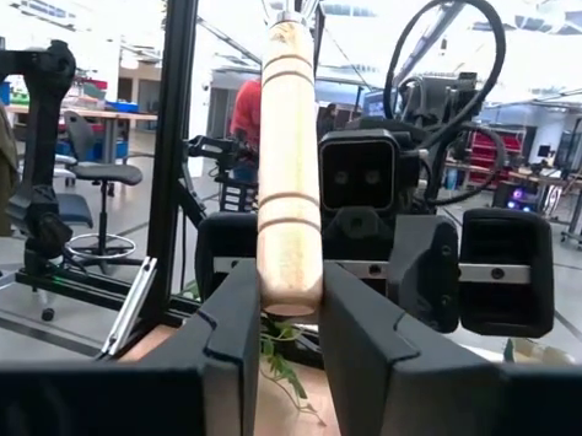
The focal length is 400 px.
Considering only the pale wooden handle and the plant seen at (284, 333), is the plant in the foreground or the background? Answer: the background
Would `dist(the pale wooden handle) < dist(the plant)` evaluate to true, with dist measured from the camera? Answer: yes
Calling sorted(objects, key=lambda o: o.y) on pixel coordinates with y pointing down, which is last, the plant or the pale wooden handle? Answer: the plant
